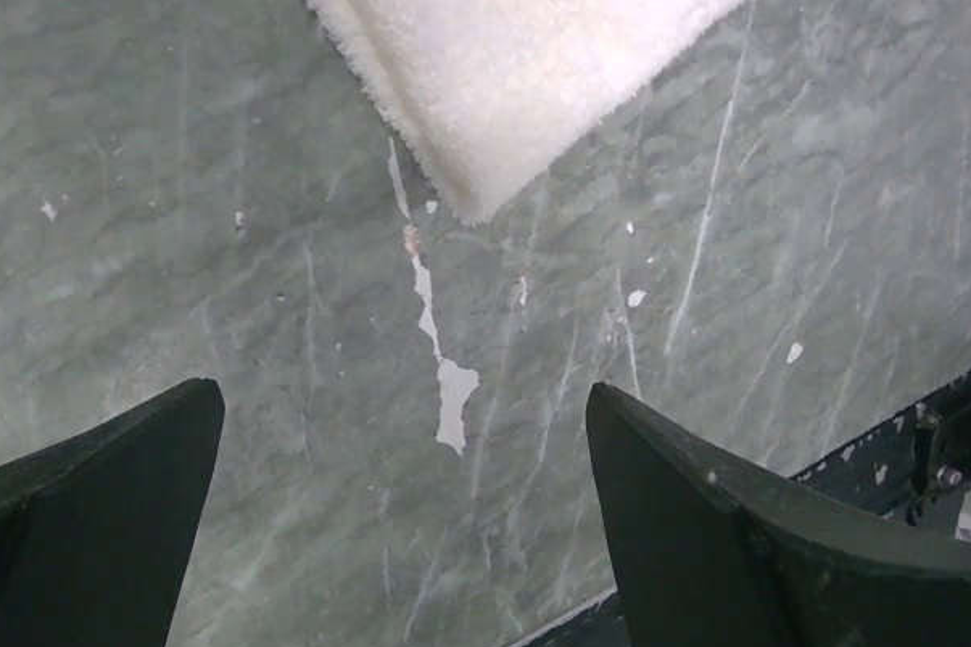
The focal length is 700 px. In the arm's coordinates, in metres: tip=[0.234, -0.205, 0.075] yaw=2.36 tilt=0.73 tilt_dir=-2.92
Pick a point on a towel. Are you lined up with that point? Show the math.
Towel: at (504, 24)
Where the gripper would land if lowered vertically: (309, 308)
Error right in the image ≈ 0.050 m
Error up in the image ≈ 0.080 m
Image right, in the arm's axes = (cos(yaw), sin(yaw)) = (cos(2.36), sin(2.36)) = (-0.710, 0.704)
Image up, in the arm's axes = (-sin(yaw), cos(yaw)) = (-0.704, -0.710)
Move = error right × image right + error up × image up = 0.050 × (-0.710, 0.704) + 0.080 × (-0.704, -0.710) = (-0.092, -0.022) m
Goal = tip + move = (0.234, -0.205) + (-0.092, -0.022) = (0.142, -0.227) m
Distance to move = √((-0.092)² + (-0.022)²) = 0.095 m
Lined up (within 0.02 m)? 0.095 ≥ 0.02, so no
